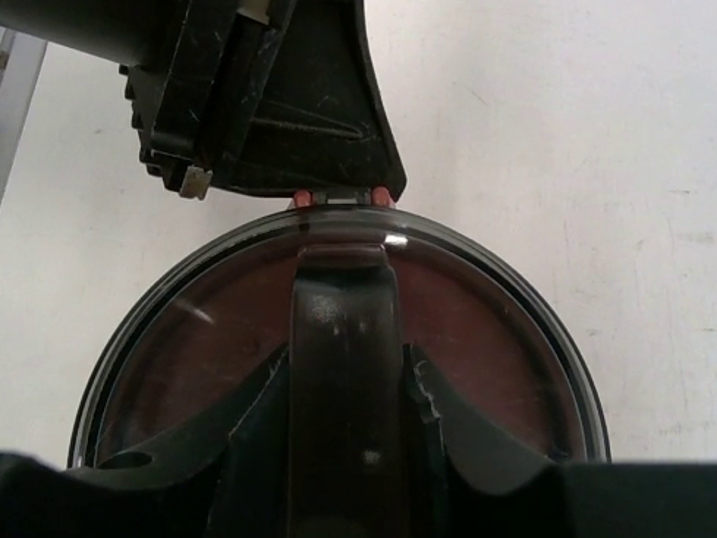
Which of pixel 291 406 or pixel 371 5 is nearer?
pixel 291 406

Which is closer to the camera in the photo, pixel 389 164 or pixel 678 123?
pixel 389 164

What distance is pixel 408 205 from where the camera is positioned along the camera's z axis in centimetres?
34.2

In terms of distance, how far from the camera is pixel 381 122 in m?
0.196

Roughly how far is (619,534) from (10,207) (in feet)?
1.254

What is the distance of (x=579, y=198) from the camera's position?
0.346 metres

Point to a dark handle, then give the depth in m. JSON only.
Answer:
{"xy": [342, 286], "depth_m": 0.129}

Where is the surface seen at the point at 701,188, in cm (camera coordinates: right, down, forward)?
(21.3, -5.0, 34.9)

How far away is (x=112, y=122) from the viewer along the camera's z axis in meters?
0.361

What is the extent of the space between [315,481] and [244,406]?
0.87 inches

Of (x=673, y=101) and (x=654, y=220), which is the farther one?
(x=673, y=101)

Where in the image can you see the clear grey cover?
(493,315)

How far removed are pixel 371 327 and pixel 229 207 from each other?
0.236m

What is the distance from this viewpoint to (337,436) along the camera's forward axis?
11.2 cm

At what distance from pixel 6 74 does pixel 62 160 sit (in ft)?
0.313

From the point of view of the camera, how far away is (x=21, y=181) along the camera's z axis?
0.346m

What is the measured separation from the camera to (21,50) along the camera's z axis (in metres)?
0.399

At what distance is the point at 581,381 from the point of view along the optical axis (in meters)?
0.178

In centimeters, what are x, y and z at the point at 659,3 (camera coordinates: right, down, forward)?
(21.1, -18.6, 40.2)
